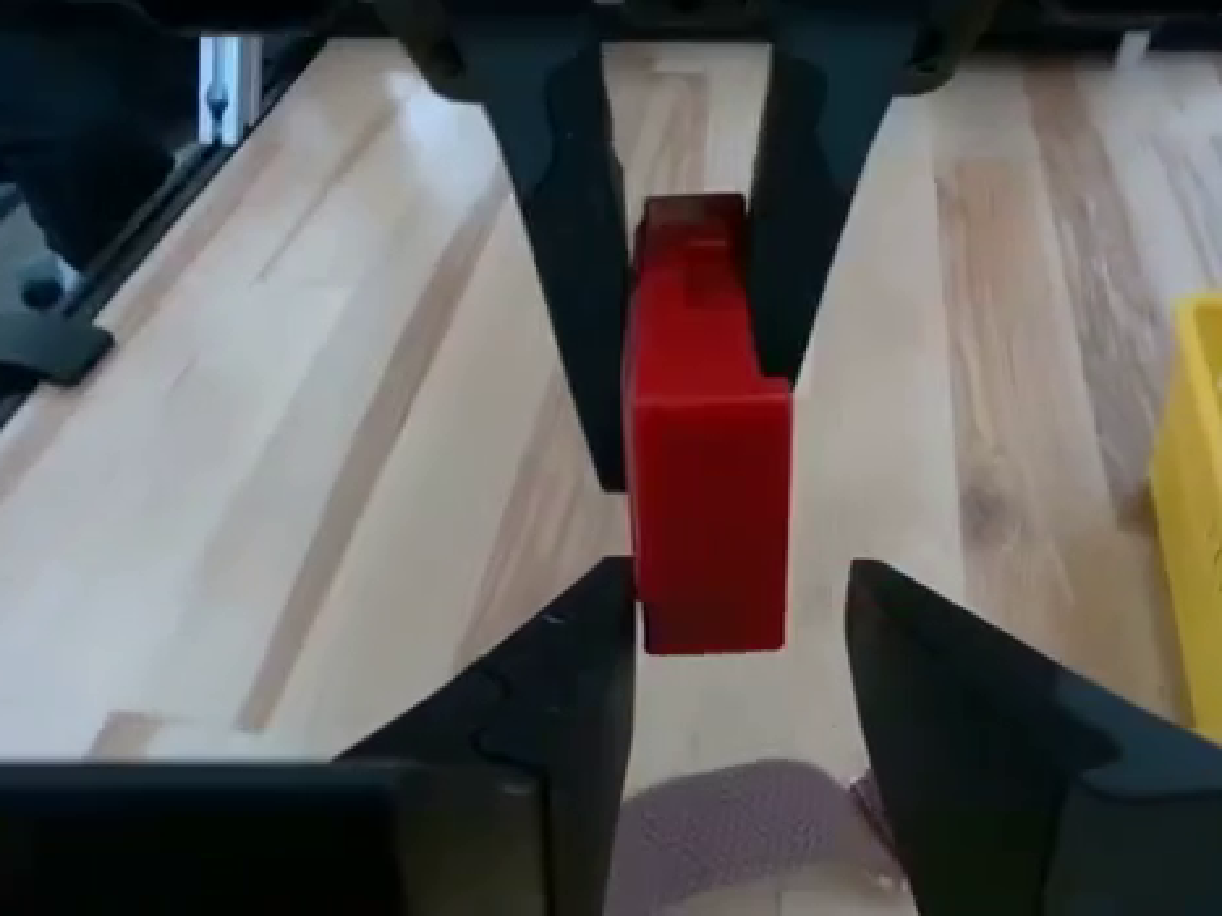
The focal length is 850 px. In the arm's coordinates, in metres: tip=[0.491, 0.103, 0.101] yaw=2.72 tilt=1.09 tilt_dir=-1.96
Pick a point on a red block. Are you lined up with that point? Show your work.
Red block: pixel (705, 406)
Where the gripper would land if it went straight down: (746, 592)
Gap right in the picture ≈ -0.005 m
Gap up in the picture ≈ -0.002 m
Picture right, in the arm's axes = (cos(yaw), sin(yaw)) = (cos(2.72), sin(2.72)) = (-0.912, 0.409)
Picture up, in the arm's axes = (-sin(yaw), cos(yaw)) = (-0.409, -0.912)
Move = gap right * picture right + gap up * picture up = -0.005 * (-0.912, 0.409) + (-0.002) * (-0.409, -0.912) = (0.005, 0.000) m
Target = tip + move = (0.491, 0.103) + (0.005, 0.000) = (0.496, 0.103) m
Length of the move = sqrt(0.005^2 + 0.000^2) = 0.005 m
Lined up (within 0.02 m)? 0.005 < 0.02, so yes
